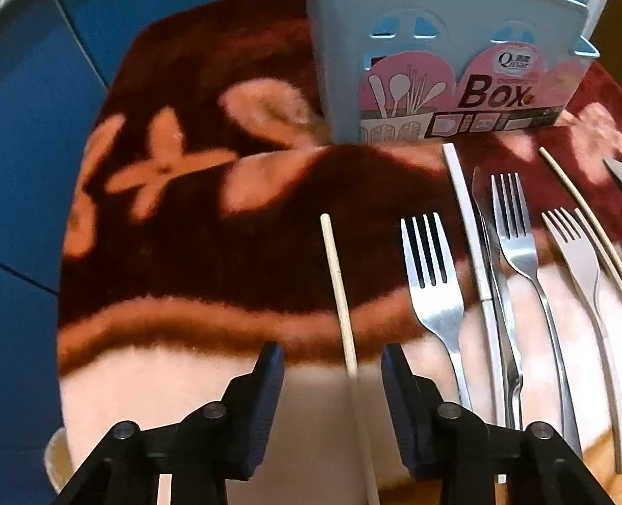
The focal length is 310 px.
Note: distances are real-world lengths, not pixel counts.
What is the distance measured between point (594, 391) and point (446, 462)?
12.6cm

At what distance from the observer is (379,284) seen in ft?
0.458

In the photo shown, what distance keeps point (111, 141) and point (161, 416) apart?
207mm

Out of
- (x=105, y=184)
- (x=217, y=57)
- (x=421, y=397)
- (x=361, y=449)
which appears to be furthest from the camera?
(x=217, y=57)

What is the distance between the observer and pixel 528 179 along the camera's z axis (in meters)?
0.153

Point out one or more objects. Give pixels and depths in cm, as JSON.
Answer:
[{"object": "lone wooden chopstick", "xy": [343, 307], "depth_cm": 13.5}, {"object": "light blue utensil box", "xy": [445, 48], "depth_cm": 11.5}]

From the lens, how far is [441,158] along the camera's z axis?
163mm

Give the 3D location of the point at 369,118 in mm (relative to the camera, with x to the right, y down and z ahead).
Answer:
(31, -74, 160)

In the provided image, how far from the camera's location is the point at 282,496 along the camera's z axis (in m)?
0.107

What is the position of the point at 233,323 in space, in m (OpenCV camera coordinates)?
(-0.036, 0.032, 0.140)

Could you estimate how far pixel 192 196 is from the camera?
0.556 feet

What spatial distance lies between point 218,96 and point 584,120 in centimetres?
32.8

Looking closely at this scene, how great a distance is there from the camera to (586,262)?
12.1 cm

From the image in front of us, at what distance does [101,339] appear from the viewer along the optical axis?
5.64 inches

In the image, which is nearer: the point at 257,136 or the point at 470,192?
the point at 470,192

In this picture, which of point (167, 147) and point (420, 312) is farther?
point (167, 147)

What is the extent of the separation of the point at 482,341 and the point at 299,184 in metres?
0.119

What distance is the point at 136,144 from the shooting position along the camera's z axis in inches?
8.03
